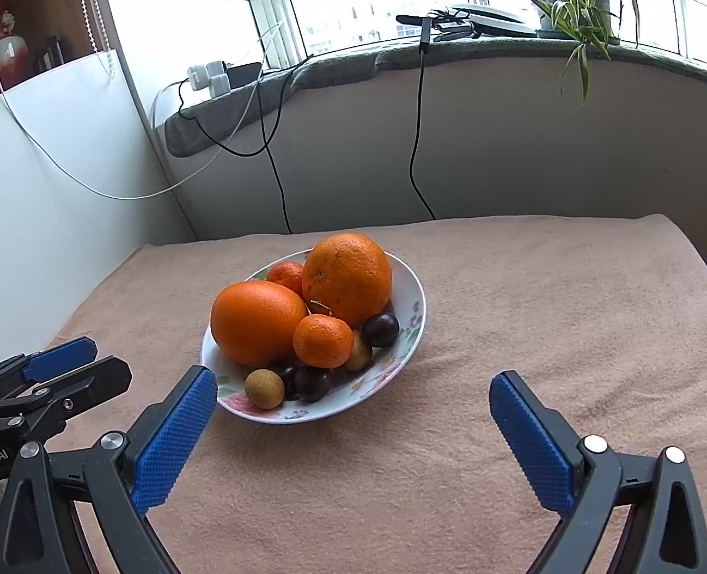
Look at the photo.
distance between the surface at x=483, y=96 and the surface at x=279, y=401: 42.3 cm
depth at the surface at x=396, y=300: 25.3 cm
depth reading for the surface at x=483, y=96: 36.7 cm
the surface at x=577, y=343 distance from lens: 20.1 cm
depth reading for the surface at x=114, y=182: 47.0 cm
viewer distance to the surface at x=375, y=305: 23.4 cm
